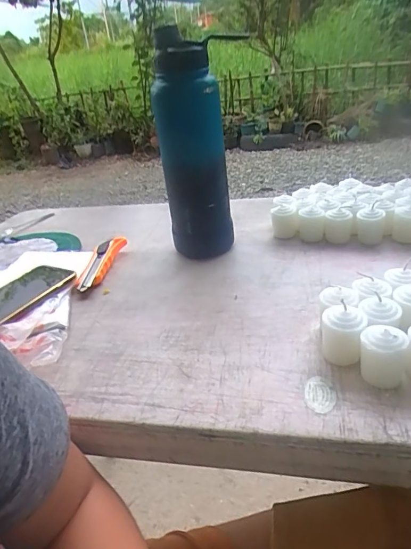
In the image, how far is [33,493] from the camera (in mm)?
262

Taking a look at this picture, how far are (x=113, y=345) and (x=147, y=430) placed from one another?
120 mm

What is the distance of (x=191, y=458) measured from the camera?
35.2cm

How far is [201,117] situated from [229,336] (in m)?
0.277

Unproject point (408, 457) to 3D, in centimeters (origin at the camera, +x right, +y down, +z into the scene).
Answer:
(15.3, 13.8, 30.8)

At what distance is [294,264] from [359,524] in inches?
11.96

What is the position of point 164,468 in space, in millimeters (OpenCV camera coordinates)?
(-113, 532, 1123)

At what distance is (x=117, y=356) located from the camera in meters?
0.427

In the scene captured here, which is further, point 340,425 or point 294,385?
point 294,385

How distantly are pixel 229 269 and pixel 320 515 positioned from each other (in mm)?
305

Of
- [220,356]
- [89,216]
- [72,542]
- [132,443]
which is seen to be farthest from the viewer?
[89,216]

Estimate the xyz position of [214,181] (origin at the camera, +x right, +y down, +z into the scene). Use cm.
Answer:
(1.3, -12.6, 55.5)

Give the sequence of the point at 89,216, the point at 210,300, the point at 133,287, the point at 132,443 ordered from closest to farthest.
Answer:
the point at 132,443
the point at 210,300
the point at 133,287
the point at 89,216

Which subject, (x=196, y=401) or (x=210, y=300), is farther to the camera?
(x=210, y=300)

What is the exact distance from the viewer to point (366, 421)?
0.327 m

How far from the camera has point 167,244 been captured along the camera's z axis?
0.651m

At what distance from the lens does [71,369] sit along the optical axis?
0.419 m

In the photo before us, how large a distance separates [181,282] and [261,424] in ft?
0.852

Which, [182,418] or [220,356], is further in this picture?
[220,356]

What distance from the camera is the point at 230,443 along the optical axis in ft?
1.104

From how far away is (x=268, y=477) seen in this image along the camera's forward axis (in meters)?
1.048

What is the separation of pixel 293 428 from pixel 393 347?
10.5cm

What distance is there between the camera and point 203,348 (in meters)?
0.421
